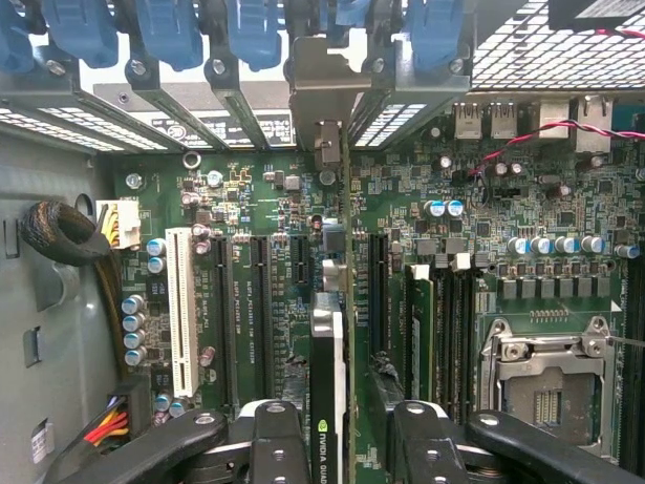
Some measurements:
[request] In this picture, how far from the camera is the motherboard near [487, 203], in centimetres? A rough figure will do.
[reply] 22cm.
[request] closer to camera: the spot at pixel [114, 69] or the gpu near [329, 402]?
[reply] The spot at pixel [114, 69].
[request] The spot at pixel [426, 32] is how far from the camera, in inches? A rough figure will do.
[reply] 4in.
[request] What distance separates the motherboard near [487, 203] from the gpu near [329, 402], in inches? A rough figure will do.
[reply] 6in.
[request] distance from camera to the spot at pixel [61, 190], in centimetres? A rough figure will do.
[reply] 18cm.
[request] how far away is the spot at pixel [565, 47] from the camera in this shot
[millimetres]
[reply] 133mm.
